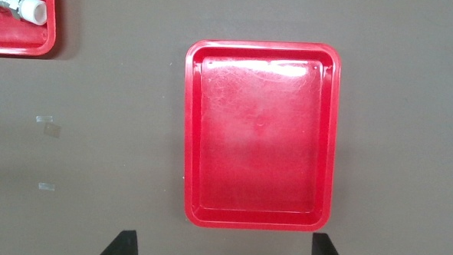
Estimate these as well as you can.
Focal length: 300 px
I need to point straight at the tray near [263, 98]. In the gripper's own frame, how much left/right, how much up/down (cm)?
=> It's 4.3 centimetres to the right and 7.4 centimetres up.
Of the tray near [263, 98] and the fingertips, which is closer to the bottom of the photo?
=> The fingertips are closer to the bottom edge than the tray near [263, 98].
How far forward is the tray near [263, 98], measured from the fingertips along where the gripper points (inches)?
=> 15.2 inches more.
